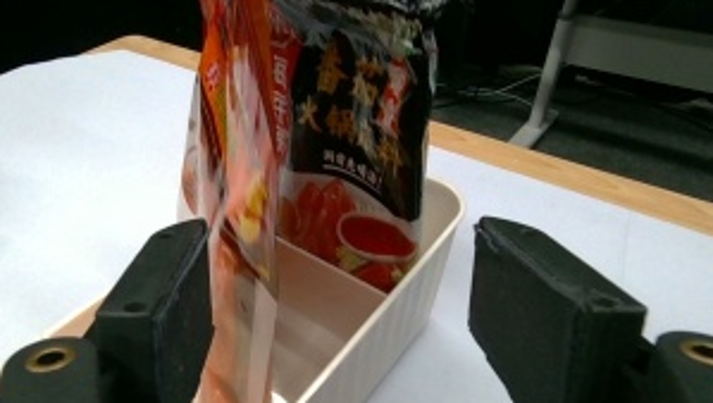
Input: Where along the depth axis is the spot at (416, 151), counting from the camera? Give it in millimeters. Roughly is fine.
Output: 222 mm
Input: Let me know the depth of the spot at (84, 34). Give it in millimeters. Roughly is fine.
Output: 1409 mm
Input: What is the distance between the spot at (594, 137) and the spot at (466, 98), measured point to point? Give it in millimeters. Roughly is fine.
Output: 465 mm
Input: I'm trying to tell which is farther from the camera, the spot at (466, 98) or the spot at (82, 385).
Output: The spot at (466, 98)
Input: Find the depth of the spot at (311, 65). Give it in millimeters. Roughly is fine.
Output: 265 mm
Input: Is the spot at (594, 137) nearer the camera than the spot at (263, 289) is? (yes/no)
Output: No
